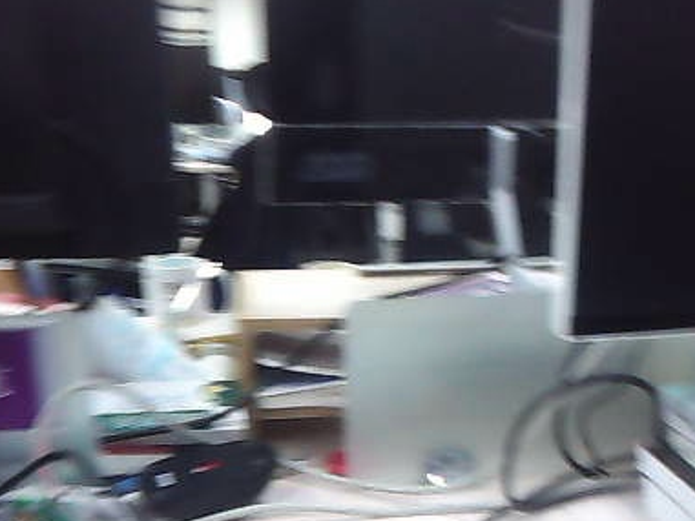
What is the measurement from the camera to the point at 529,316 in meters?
0.667

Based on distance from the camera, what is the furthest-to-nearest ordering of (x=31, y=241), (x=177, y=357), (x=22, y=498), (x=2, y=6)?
(x=177, y=357), (x=31, y=241), (x=22, y=498), (x=2, y=6)

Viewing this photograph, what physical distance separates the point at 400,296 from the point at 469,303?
2.21 inches

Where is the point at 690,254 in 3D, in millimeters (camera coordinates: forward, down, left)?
(497, -3, -204)

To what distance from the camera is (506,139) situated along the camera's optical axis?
0.842 m

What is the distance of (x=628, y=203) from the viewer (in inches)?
19.02

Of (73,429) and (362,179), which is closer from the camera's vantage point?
(73,429)

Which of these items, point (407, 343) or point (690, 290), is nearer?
point (690, 290)

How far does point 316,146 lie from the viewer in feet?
2.687

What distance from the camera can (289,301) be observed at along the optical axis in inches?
30.12

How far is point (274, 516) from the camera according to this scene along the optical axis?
641 mm

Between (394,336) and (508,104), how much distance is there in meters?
0.308

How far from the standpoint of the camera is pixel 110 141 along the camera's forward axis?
679 mm

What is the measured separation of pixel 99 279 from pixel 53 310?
0.117 meters

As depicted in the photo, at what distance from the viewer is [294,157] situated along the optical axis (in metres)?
0.818

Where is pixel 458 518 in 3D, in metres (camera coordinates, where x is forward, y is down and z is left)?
(0.634, 0.202, -0.087)

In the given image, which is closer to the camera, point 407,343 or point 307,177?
point 407,343

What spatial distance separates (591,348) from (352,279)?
27.0cm

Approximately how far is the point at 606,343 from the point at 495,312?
9.1cm

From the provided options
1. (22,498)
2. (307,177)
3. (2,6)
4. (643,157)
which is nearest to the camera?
(2,6)

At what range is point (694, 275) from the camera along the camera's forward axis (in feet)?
1.640

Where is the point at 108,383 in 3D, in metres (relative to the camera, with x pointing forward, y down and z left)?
(0.712, 0.107, 0.207)

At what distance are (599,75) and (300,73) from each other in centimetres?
38.8
